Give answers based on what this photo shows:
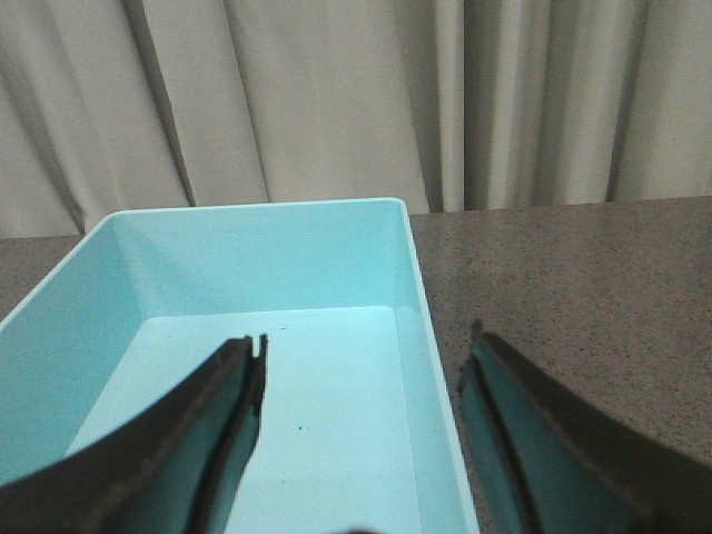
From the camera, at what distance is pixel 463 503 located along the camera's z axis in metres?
0.189

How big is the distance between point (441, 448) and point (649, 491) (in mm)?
179

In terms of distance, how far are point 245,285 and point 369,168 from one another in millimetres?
237

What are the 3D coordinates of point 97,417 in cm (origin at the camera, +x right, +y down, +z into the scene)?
(-17.9, 12.1, 38.0)

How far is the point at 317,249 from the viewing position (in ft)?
1.496

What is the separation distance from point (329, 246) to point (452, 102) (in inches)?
10.24

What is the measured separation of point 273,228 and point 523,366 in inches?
14.40

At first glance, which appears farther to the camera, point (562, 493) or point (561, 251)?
point (561, 251)

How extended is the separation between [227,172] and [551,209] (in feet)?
1.263

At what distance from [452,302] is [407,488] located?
0.202 m

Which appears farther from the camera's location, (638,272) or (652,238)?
(652,238)

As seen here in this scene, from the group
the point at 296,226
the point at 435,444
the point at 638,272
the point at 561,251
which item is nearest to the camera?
the point at 435,444

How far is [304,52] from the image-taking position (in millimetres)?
592

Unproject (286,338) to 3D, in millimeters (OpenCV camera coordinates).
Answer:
(-58, 79, 446)

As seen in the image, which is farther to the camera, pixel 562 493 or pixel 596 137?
pixel 596 137

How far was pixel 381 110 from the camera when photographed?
60.8cm

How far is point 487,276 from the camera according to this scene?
528mm

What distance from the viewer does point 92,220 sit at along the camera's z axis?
658 mm

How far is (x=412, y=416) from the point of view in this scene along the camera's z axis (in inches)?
13.38

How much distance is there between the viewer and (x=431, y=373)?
0.260 metres

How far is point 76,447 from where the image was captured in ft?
1.168

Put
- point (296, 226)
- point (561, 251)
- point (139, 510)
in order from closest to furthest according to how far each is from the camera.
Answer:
point (139, 510) < point (296, 226) < point (561, 251)

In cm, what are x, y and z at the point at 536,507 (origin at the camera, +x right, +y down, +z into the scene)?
(2.7, 4.0, 8.3)
